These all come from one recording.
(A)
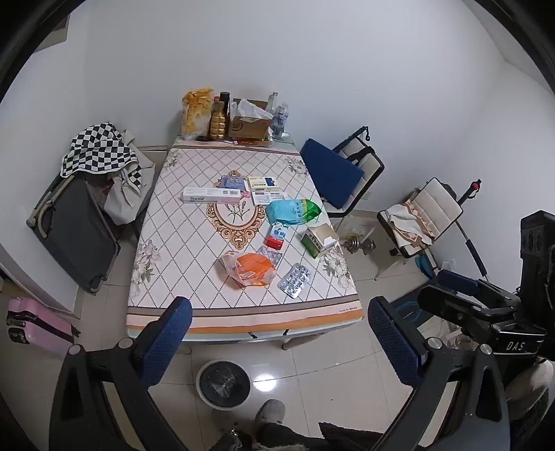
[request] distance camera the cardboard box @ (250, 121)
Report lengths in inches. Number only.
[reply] 36.2
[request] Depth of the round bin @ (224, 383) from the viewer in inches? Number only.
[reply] 34.1
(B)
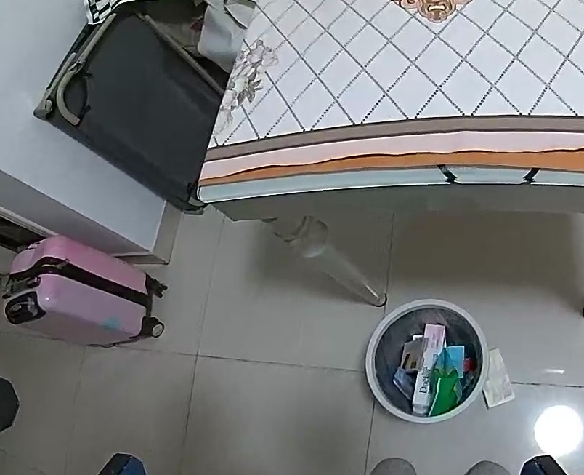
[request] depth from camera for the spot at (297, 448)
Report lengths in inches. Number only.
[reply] 42.7
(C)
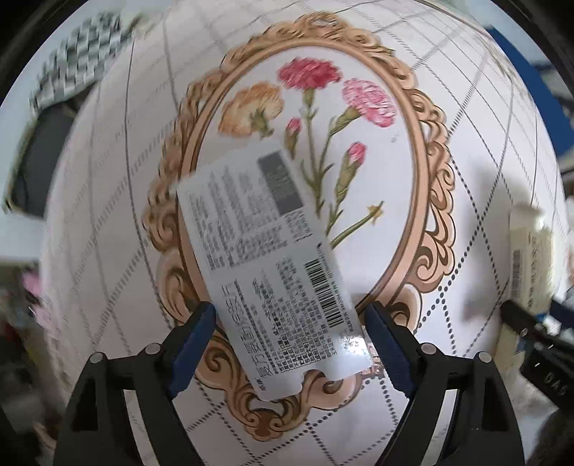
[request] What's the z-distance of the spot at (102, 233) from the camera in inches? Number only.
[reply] 7.3
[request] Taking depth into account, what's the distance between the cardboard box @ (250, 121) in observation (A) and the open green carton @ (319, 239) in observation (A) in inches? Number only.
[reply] 26.8
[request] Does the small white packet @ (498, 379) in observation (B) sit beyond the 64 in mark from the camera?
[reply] No
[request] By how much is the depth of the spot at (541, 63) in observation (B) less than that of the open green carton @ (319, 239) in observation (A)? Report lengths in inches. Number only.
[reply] 7.0
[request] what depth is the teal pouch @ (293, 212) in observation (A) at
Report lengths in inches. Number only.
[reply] 29.5
